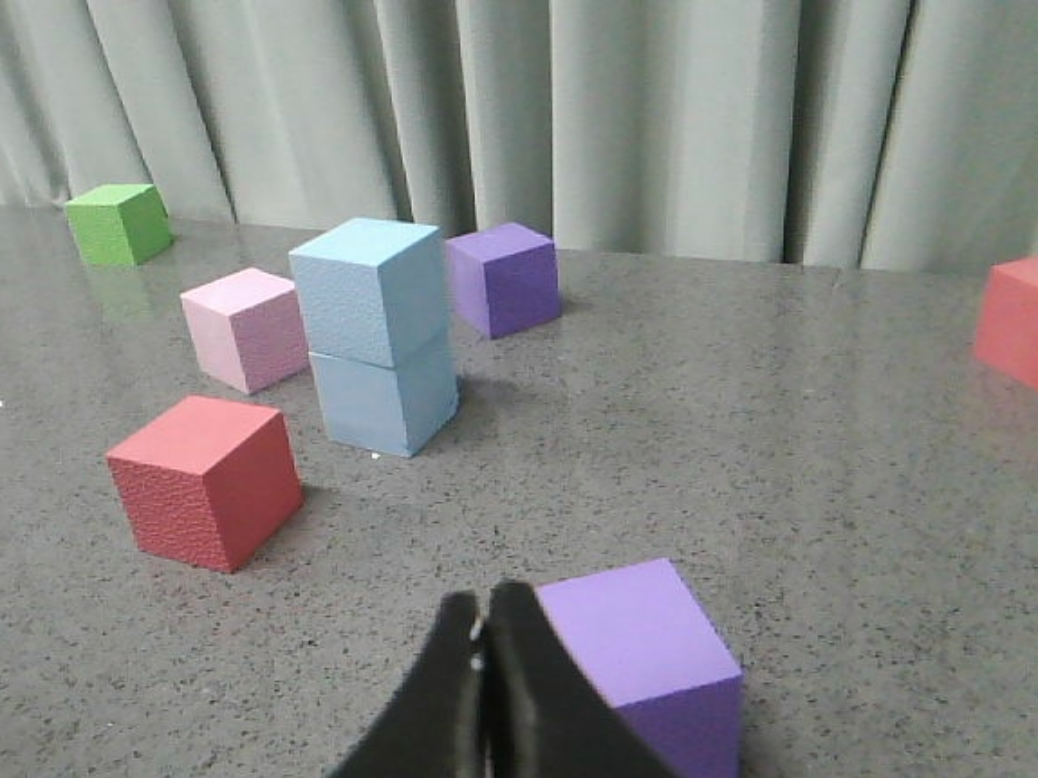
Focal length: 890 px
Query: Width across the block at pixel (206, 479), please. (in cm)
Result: 8.4 centimetres wide.
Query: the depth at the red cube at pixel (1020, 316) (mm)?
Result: Estimated at 515 millimetres.
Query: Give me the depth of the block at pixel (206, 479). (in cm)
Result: That's 41.5 centimetres.
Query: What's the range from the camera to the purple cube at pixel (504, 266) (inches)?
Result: Close to 24.4 inches.
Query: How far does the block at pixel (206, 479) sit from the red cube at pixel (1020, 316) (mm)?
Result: They're about 457 millimetres apart.
